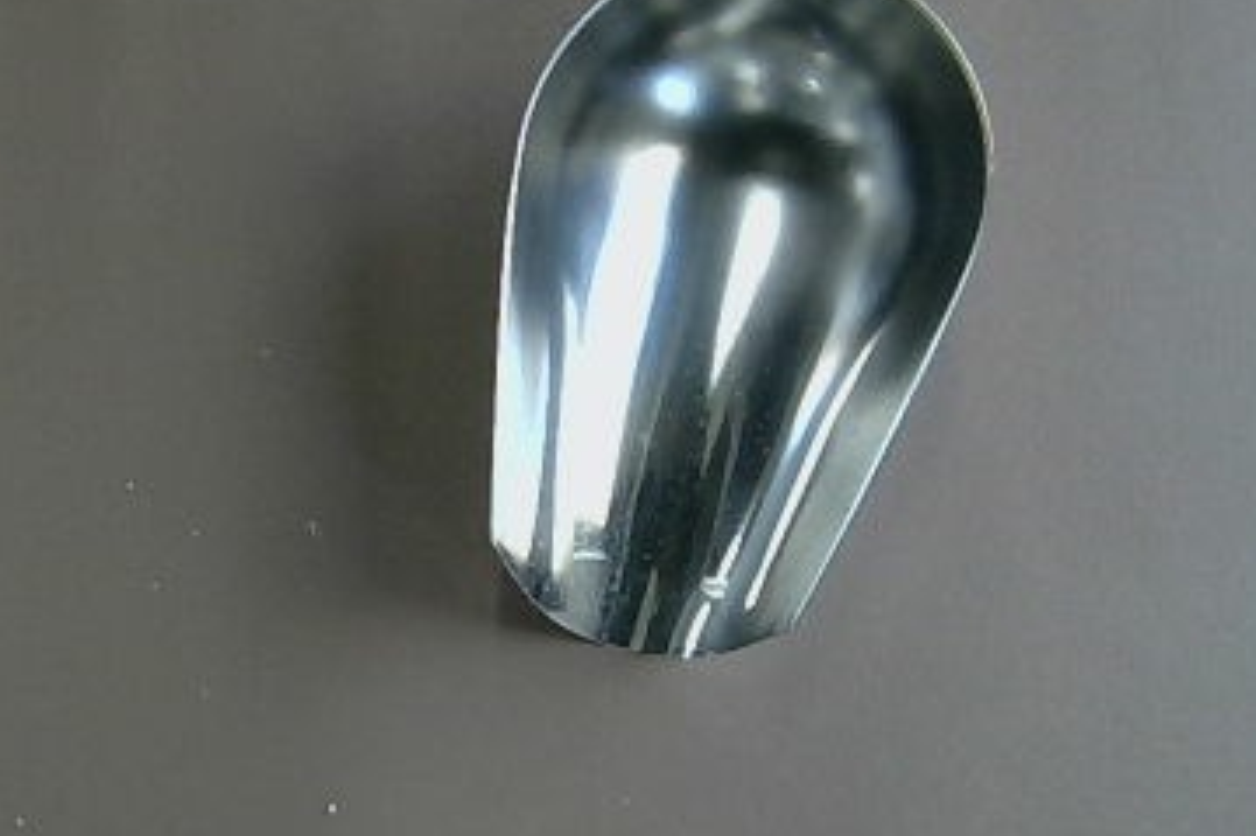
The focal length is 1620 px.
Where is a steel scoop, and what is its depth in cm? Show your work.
Position in the image: (753, 162)
Endpoints: (515, 169), (976, 227)
Apparent span = √((976 − 515)² + (227 − 169)²) = 465 px
Actual span ≈ 9.4 cm
Depth = focal length × actual span / apparent span = 1620 × 9.4 / 465 = 32.7 cm
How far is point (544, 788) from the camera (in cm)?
35.5
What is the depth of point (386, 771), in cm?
35.7
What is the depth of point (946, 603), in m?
0.355
